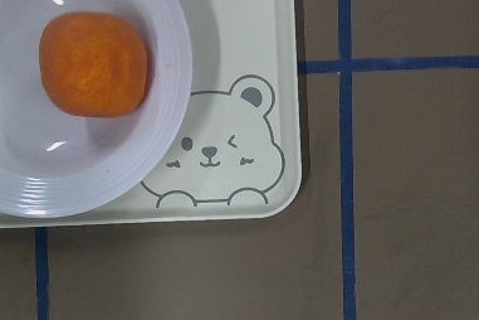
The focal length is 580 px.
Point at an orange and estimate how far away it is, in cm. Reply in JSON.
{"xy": [92, 54], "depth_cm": 39.3}
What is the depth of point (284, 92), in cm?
45.8
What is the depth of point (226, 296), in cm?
46.3
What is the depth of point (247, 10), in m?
0.46
